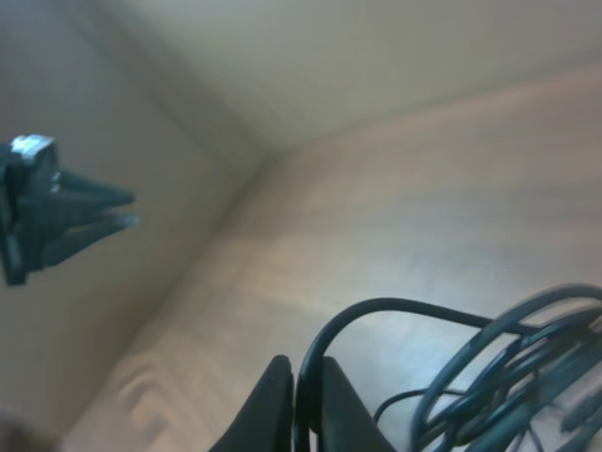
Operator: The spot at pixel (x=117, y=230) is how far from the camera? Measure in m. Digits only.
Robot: 0.355
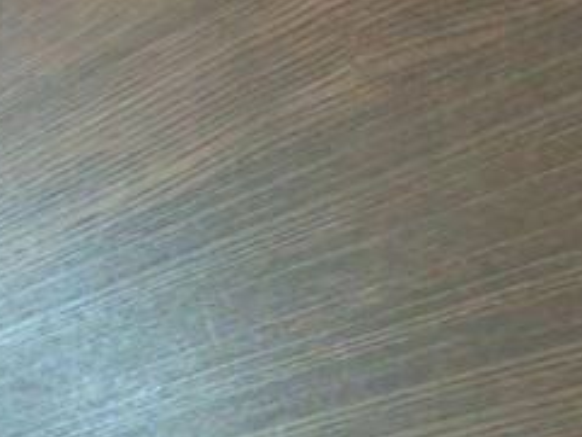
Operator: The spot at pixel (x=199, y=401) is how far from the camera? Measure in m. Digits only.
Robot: 0.262
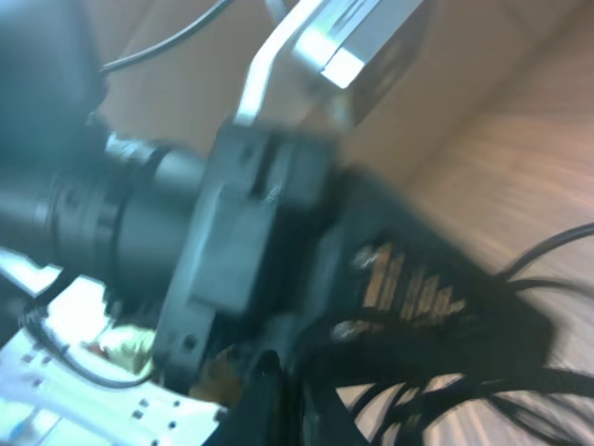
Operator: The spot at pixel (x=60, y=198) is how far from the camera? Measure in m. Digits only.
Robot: 0.119
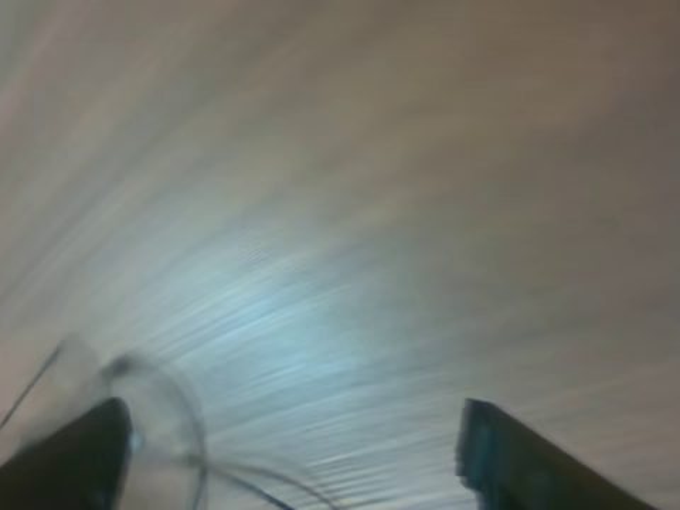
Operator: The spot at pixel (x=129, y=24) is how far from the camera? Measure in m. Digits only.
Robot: 0.387
